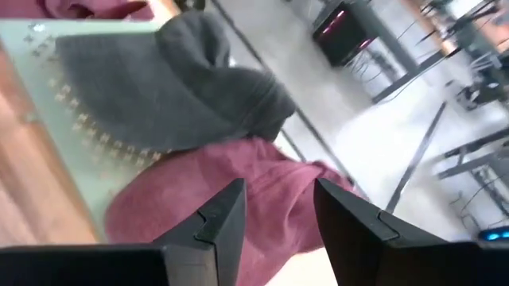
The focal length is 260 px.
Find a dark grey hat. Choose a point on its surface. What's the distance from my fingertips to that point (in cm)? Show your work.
Where the fingertips would meet: at (284, 186), depth ≈ 10.9 cm
Dark grey hat: at (163, 95), depth ≈ 22.1 cm
Ahead = object depth - fingertip depth = 22.1 - 10.9 = 11.2 cm
Right of the fingertips ≈ -9.3 cm
Down from the fingertips ≈ -5.9 cm
Total distance = √(ahead² + right² + down²) = √(11.2² + (-9.3)² + (-5.9)²) = 15.7 cm
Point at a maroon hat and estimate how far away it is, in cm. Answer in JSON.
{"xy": [177, 185], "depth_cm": 20.5}
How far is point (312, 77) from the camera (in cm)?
240.6
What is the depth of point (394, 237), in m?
0.059
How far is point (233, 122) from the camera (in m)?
0.244
